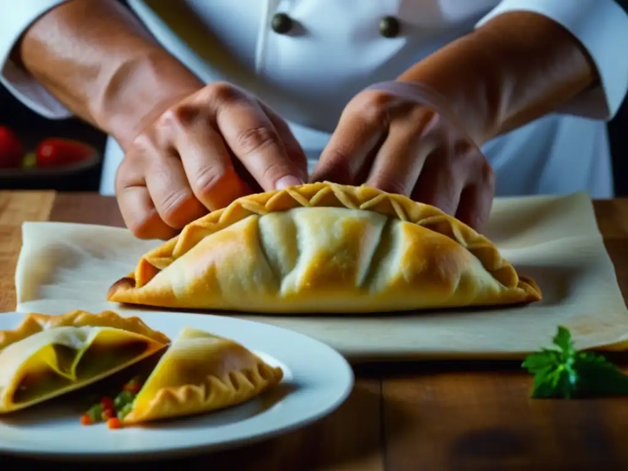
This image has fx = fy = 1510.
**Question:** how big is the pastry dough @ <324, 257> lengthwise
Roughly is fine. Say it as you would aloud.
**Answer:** twenty centimetres

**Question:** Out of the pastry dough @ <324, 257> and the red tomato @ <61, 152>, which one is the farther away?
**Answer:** the red tomato

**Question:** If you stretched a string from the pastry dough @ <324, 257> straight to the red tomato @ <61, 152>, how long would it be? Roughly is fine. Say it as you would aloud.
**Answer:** sixty-one centimetres

